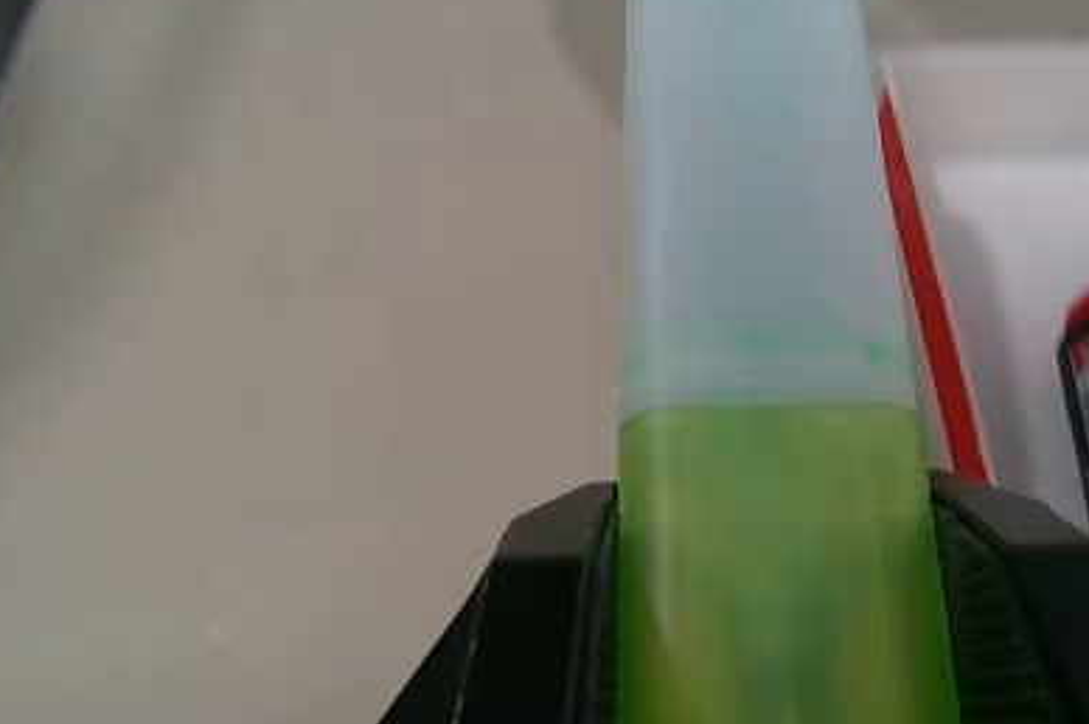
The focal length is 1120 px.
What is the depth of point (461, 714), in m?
0.066
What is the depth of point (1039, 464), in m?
0.161
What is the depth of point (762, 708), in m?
0.081
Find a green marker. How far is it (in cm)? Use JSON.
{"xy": [787, 711], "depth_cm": 8.1}
